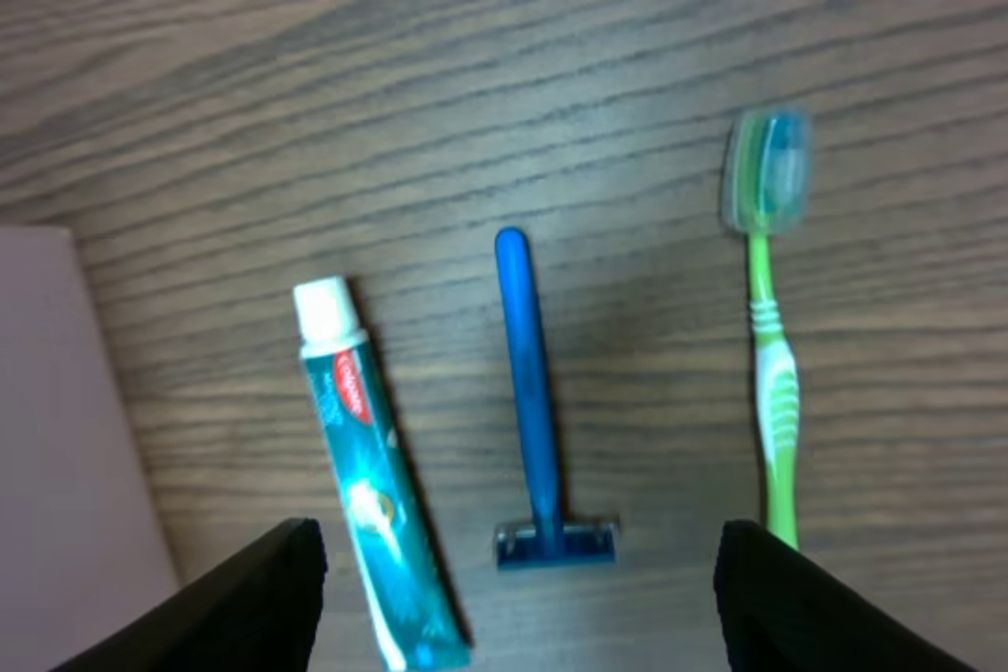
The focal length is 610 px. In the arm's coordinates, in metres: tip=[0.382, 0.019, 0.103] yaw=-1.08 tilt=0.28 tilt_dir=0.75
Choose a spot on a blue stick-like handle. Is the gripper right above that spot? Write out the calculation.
Blue stick-like handle: pixel (518, 286)
Going straight down, the gripper lands at: (534, 394)
Offset right in the image ≈ -0.005 m
Offset up in the image ≈ 0.035 m
Image right, in the arm's axes = (cos(yaw), sin(yaw)) = (cos(-1.08), sin(-1.08)) = (0.471, -0.882)
Image up, in the arm's axes = (-sin(yaw), cos(yaw)) = (0.882, 0.471)
Move = offset right * image right + offset up * image up = -0.005 * (0.471, -0.882) + 0.035 * (0.882, 0.471) = (0.029, 0.021) m
New position = tip + move = (0.382, 0.019) + (0.029, 0.021) = (0.411, 0.040) m
Length of the move = sqrt(0.029^2 + 0.021^2) = 0.036 m
Lined up (within 0.02 m)? 0.036 >= 0.02, so no
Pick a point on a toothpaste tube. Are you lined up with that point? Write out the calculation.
Toothpaste tube: pixel (422, 644)
Going straight down, the gripper lands at: (534, 394)
Offset right in the image ≈ -0.039 m
Offset up in the image ≈ -0.094 m
Image right, in the arm's axes = (cos(yaw), sin(yaw)) = (cos(-1.08), sin(-1.08)) = (0.471, -0.882)
Image up, in the arm's axes = (-sin(yaw), cos(yaw)) = (0.882, 0.471)
Move = offset right * image right + offset up * image up = -0.039 * (0.471, -0.882) + (-0.094) * (0.882, 0.471) = (-0.101, -0.010) m
New position = tip + move = (0.382, 0.019) + (-0.101, -0.010) = (0.281, 0.009) m
Length of the move = sqrt((-0.101)^2 + (-0.010)^2) = 0.101 m
Lined up (within 0.02 m)? 0.101 >= 0.02, so no
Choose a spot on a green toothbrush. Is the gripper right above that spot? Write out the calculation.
Green toothbrush: pixel (766, 159)
Going straight down, the gripper lands at: (534, 394)
Offset right in the image ≈ 0.064 m
Offset up in the image ≈ 0.071 m
Image right, in the arm's axes = (cos(yaw), sin(yaw)) = (cos(-1.08), sin(-1.08)) = (0.471, -0.882)
Image up, in the arm's axes = (-sin(yaw), cos(yaw)) = (0.882, 0.471)
Move = offset right * image right + offset up * image up = 0.064 * (0.471, -0.882) + 0.071 * (0.882, 0.471) = (0.093, -0.023) m
New position = tip + move = (0.382, 0.019) + (0.093, -0.023) = (0.475, -0.004) m
Length of the move = sqrt(0.093^2 + (-0.023)^2) = 0.096 m
Lined up (within 0.02 m)? 0.096 >= 0.02, so no
